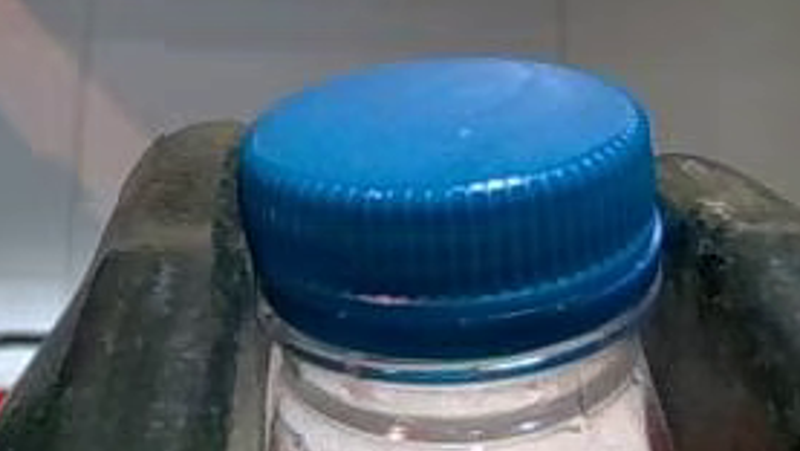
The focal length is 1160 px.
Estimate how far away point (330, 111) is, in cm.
8.9
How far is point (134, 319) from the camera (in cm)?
6.5
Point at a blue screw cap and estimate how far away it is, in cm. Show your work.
Position in the image: (446, 172)
Endpoints: (249, 241), (656, 190)
Apparent size = √((656 − 249)² + (241 − 190)²) = 410 px
Physical size ≈ 2.8 cm
Depth = focal length × physical size ÷ apparent size = 1160 × 2.8 ÷ 410 = 7.9 cm
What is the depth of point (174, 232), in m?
0.07
